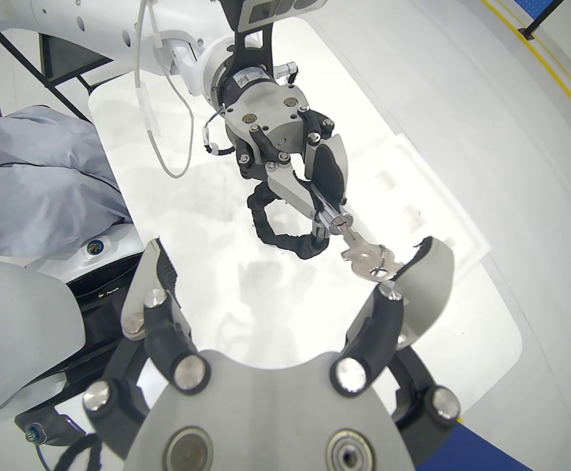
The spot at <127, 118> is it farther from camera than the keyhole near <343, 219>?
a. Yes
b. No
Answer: a. Yes
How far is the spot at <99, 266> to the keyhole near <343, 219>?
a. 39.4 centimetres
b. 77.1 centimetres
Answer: b. 77.1 centimetres
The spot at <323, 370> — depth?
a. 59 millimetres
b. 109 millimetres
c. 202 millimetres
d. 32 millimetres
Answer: a. 59 millimetres
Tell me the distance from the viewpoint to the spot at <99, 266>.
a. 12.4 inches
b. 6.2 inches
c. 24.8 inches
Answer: c. 24.8 inches
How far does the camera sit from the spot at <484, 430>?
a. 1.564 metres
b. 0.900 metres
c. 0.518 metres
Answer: b. 0.900 metres
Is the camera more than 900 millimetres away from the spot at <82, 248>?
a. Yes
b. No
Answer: b. No
